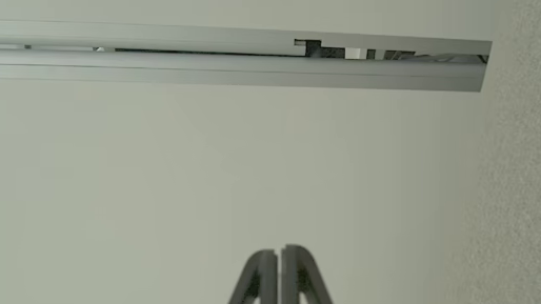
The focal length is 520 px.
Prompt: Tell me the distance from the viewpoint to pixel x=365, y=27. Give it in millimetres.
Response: about 686 millimetres

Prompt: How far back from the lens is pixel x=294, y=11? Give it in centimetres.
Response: about 68.1 centimetres

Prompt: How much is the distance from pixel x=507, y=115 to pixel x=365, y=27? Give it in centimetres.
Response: about 39.8 centimetres

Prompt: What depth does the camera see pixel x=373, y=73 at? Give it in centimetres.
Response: about 70.1 centimetres

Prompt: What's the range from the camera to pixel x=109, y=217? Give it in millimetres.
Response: about 778 millimetres

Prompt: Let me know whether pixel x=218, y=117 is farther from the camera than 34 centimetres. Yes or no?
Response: yes

